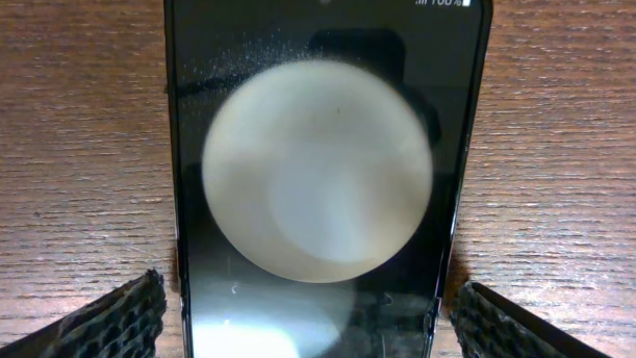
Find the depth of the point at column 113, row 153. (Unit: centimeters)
9.2
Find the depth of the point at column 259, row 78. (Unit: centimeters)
8.2
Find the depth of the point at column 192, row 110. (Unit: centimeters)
8.5
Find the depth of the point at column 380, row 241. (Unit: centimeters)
9.0
